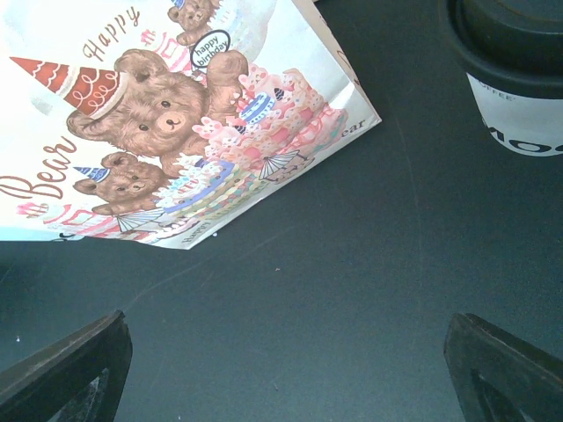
Prompt: Is it false that the takeout coffee at x=514, y=79 sits right of the photo's centre?
Response: No.

Prompt: Bucketing x into two bins where bin 0 is the right half, which does the part of the bear-print paper bag at x=176, y=115 fall in, column 1 or column 0?
Response: Column 1.

Prompt: If this photo were mirrored side-to-side, on which side of centre would the bear-print paper bag at x=176, y=115 be: right or left?
Response: Right.

Prompt: Going to the takeout coffee at x=514, y=79 and then back again, does the gripper move leftward first, in the camera's view?
Response: No.

